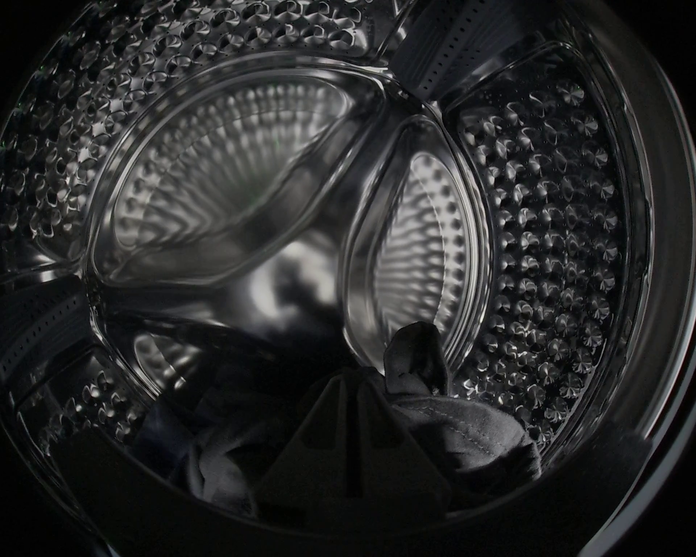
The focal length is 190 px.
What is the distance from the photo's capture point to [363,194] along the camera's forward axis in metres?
0.149

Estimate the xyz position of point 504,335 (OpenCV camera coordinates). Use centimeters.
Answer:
(19.8, 7.2, 18.8)

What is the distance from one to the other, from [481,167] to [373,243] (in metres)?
0.169

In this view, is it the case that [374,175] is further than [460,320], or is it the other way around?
[460,320]

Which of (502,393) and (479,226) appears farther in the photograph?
(479,226)

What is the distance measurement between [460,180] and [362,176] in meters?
0.150

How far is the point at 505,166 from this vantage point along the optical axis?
0.144m

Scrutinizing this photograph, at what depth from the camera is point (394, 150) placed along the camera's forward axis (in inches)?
6.40

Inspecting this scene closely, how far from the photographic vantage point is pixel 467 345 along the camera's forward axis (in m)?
0.239

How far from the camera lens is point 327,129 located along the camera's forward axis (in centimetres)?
14.2

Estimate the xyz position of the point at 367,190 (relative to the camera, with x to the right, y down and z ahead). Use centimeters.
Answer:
(1.8, -7.5, 15.1)

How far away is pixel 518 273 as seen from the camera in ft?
0.576

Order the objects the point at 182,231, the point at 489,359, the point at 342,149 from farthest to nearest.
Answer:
the point at 489,359, the point at 342,149, the point at 182,231

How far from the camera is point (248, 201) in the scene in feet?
0.408

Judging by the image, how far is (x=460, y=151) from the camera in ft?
0.600

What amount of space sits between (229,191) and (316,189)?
0.068m

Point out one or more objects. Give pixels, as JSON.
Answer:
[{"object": "dark garment", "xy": [465, 435]}, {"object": "steel drum", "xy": [552, 218]}]
